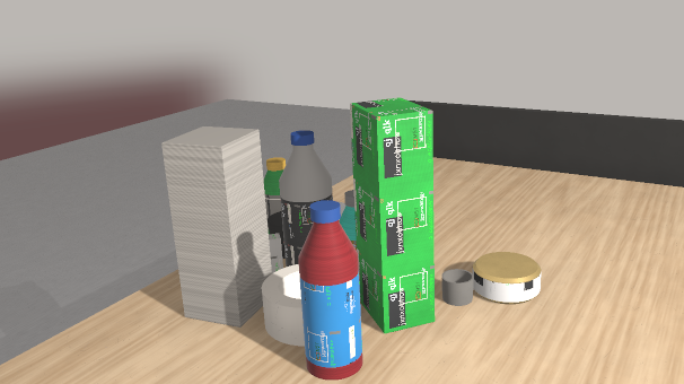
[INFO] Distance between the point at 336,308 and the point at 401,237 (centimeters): 12 cm
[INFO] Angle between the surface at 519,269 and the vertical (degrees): 90 deg
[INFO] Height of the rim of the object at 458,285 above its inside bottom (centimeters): 3 cm
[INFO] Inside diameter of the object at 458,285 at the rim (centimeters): 4 cm
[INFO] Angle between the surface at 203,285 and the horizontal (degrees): 90 deg
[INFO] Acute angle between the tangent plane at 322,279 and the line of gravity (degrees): 0 deg
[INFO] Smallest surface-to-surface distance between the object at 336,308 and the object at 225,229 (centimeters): 11 cm
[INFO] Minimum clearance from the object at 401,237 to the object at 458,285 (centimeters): 3 cm
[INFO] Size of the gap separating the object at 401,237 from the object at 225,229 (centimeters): 11 cm
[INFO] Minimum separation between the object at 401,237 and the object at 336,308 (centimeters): 5 cm
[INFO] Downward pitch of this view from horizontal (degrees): 19 deg
